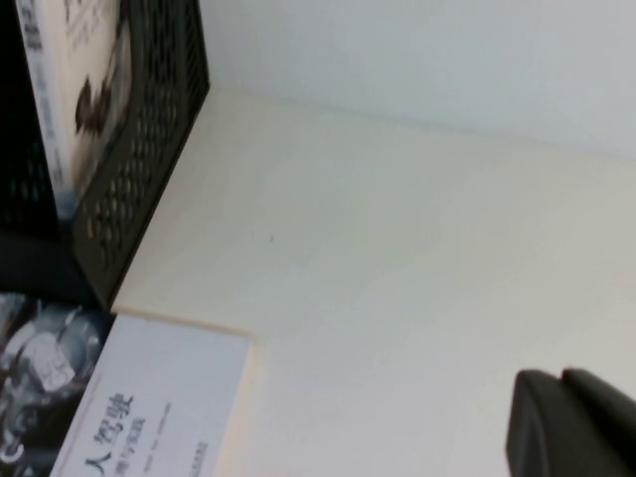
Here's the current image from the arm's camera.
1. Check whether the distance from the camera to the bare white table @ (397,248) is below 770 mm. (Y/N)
Y
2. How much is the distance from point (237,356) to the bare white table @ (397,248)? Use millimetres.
166
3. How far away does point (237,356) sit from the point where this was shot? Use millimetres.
444
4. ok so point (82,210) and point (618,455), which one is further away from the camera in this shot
point (82,210)
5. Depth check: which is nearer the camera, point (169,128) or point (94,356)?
point (94,356)
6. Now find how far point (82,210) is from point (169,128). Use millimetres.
150
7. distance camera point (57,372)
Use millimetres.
430
